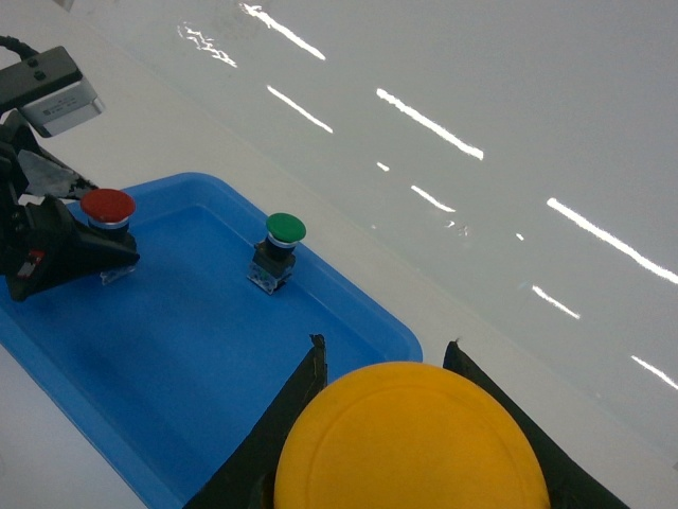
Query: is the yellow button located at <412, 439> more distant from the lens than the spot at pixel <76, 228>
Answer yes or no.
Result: No.
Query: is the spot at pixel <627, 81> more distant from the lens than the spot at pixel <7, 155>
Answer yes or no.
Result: Yes.
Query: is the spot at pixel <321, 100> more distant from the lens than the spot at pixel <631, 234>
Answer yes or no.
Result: Yes.
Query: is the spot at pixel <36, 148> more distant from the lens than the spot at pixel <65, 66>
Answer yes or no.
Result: Yes.
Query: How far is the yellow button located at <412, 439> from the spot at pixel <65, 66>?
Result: About 285 mm.
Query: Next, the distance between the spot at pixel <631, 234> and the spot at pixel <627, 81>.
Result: About 171 mm.
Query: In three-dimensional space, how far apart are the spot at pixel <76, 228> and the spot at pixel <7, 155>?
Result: About 60 mm.
